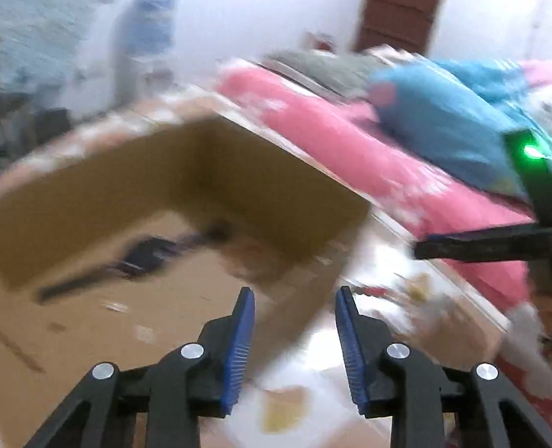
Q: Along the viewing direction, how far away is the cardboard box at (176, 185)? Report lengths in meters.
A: 0.337 meters
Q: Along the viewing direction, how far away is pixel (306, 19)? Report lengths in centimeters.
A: 202.9 centimeters
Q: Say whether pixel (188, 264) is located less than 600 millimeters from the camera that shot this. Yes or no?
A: Yes
